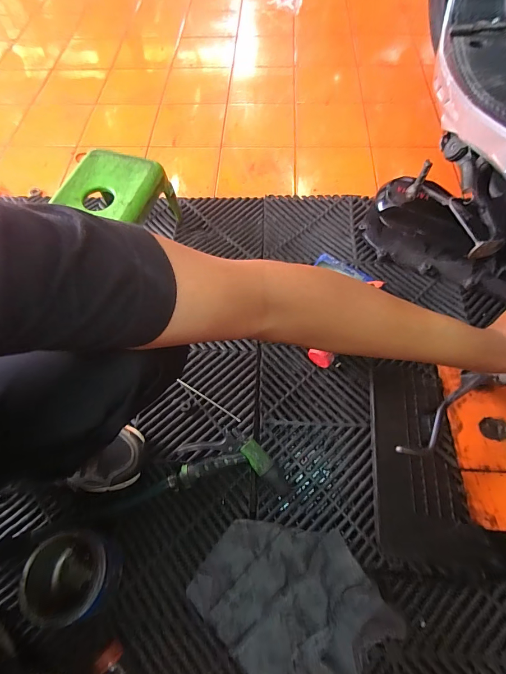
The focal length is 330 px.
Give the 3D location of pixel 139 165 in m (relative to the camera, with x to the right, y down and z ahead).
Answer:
(-0.222, -0.336, 0.644)

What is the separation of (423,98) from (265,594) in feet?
4.270

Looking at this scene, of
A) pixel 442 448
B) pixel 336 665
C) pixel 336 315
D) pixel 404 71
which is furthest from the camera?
pixel 404 71

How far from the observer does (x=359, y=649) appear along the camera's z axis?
423mm

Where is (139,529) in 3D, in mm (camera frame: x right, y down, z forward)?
(-168, 286, 488)

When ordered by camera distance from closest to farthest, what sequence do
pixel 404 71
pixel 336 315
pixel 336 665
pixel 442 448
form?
1. pixel 336 315
2. pixel 336 665
3. pixel 442 448
4. pixel 404 71

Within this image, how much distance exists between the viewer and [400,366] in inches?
23.40

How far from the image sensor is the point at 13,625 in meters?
0.447

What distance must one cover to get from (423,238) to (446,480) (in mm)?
431

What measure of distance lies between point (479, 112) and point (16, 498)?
2.828ft

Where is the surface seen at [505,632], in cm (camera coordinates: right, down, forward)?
(32.6, 38.1, 42.4)

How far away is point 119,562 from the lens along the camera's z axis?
464 millimetres

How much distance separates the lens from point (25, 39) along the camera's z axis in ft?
5.471

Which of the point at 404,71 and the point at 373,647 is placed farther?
the point at 404,71

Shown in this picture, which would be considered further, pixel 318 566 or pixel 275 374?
pixel 275 374

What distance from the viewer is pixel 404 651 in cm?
42.7

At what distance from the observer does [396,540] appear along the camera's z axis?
0.475m

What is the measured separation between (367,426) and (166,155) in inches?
32.29

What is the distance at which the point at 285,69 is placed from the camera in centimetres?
102.3

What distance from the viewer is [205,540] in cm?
48.4

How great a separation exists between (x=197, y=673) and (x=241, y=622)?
0.265ft

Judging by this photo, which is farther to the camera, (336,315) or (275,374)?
(275,374)

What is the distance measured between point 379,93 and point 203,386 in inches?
43.48
